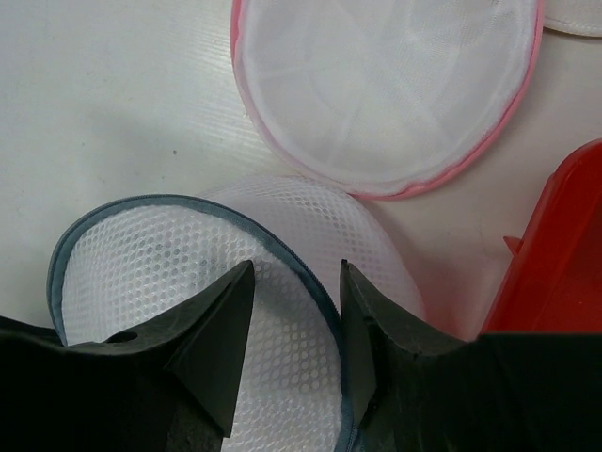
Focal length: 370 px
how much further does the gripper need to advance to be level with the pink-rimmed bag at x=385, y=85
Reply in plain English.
About 111 millimetres, forward only.
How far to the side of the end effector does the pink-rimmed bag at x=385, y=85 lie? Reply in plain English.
Just about 47 millimetres to the right.
